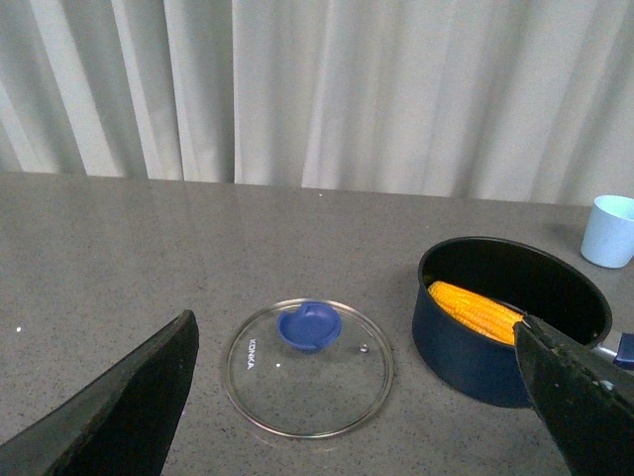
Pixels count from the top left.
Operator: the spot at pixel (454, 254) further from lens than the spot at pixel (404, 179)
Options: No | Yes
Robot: No
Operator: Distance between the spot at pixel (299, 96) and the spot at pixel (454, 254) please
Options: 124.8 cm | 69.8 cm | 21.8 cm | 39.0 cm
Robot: 39.0 cm
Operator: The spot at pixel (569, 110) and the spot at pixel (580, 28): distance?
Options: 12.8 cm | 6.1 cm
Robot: 12.8 cm
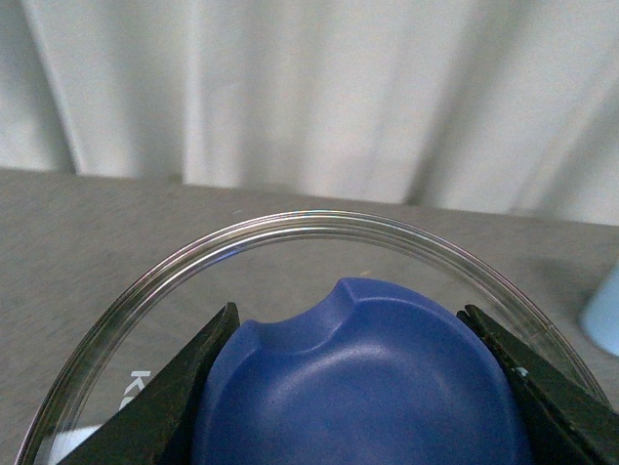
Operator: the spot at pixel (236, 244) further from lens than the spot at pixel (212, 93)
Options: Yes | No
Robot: No
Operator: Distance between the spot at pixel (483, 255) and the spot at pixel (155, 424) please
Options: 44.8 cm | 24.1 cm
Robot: 44.8 cm
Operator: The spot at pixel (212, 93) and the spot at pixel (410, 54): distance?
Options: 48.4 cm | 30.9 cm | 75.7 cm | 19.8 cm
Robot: 19.8 cm
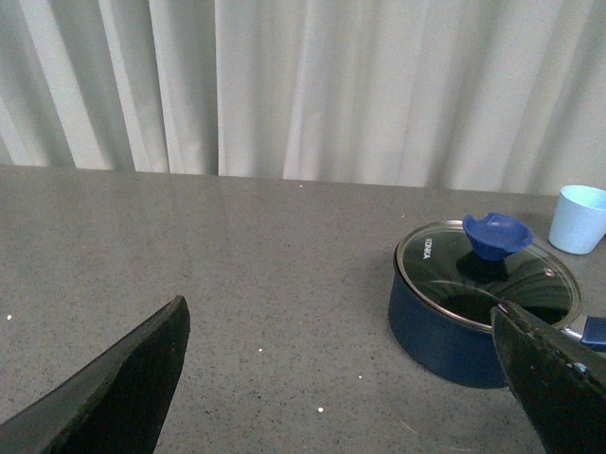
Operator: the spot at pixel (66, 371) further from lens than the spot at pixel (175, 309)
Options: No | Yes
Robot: Yes
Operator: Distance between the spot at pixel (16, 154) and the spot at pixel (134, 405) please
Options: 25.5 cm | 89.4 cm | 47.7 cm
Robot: 89.4 cm
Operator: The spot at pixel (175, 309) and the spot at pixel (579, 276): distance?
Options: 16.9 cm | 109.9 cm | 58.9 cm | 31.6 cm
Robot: 58.9 cm
